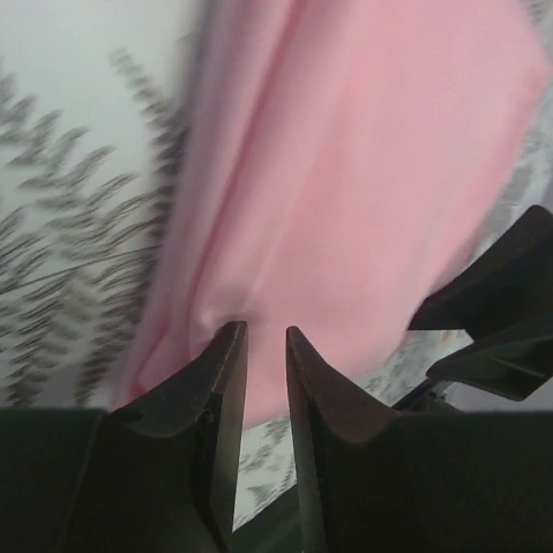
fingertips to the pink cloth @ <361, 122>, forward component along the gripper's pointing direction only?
6.4 centimeters.
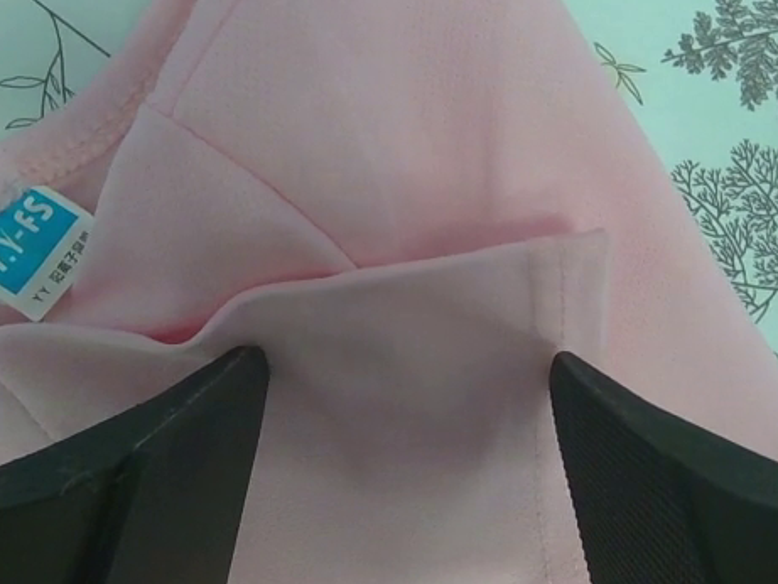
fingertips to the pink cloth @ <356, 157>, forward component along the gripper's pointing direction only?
2.9 centimeters.
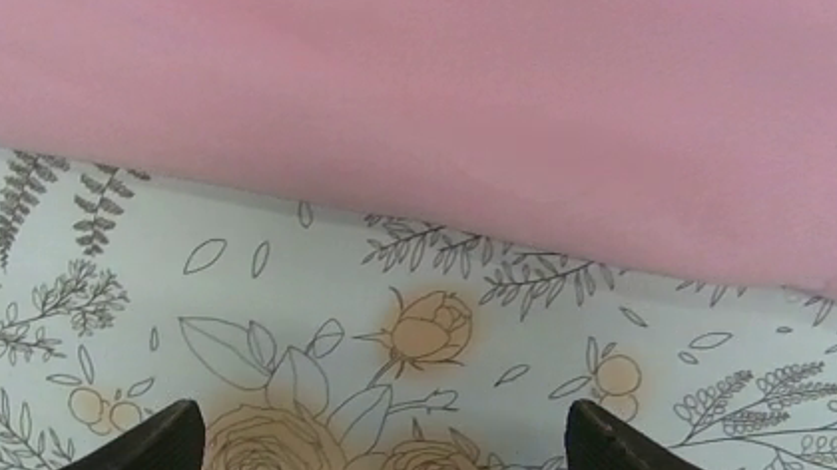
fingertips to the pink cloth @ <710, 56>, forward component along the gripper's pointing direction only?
6.8 centimeters.
